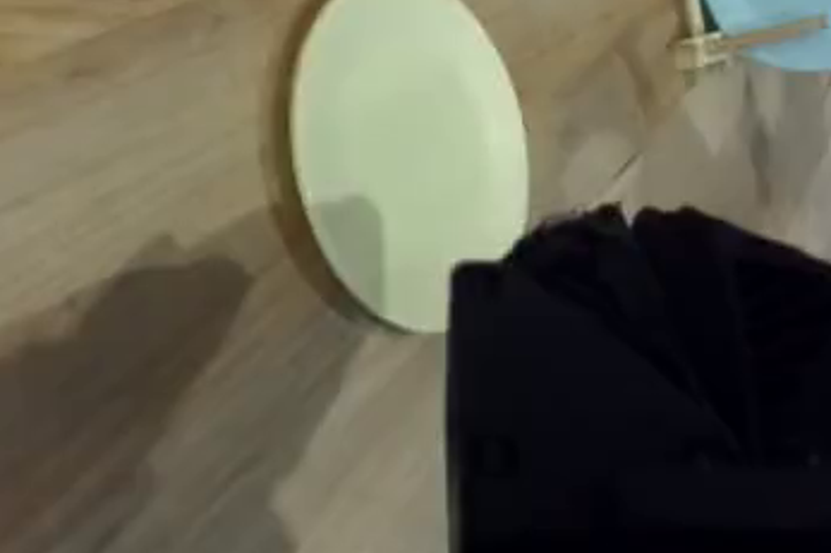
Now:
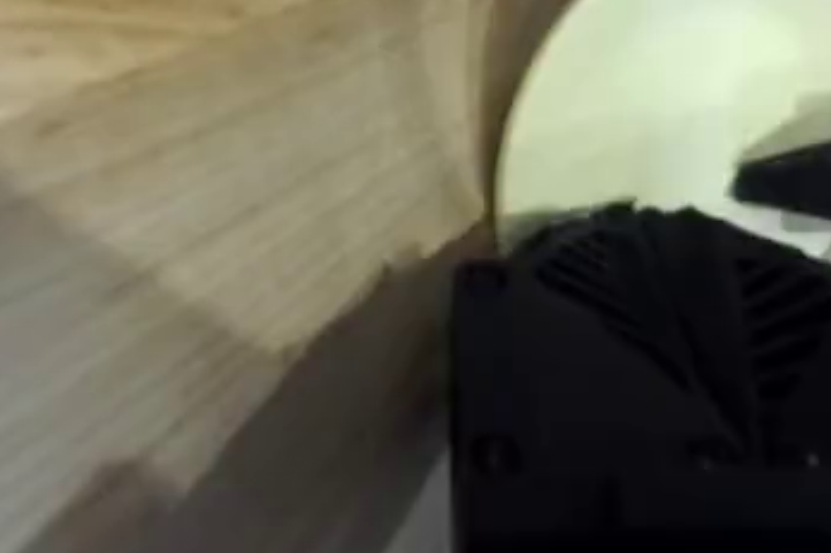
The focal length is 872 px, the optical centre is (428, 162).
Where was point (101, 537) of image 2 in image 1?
out of view
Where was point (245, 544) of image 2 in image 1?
[44, 433]
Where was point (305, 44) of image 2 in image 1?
[64, 79]
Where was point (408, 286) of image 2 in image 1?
[194, 251]
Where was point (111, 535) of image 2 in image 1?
out of view
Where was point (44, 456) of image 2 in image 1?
out of view
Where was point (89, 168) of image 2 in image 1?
out of view
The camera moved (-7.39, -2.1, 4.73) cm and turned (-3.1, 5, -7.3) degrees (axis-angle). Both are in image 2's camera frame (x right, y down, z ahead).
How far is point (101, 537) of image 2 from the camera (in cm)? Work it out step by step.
In image 1: out of view, so can't triangulate
Depth ≈ 10.7 cm
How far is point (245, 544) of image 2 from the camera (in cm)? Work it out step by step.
In image 1: (44, 433)
Lens distortion: small
Corrected for the turn = (44, 433) rotated by (3.1, -5, 7.3) degrees = (-74, 336)
Shift in x = -74 − 245 = -319 px
Pixels from centre = -74 − 428 = -502 px
Depth = (focal length × move right − pixels from centre × move ahead) / shift = (872 × (-7.39) − (-502) × 4.73) / (-319) = (-6444.08 − (-2374.46)) / (-319) = -4069.62 / (-319) = 12.8 cm
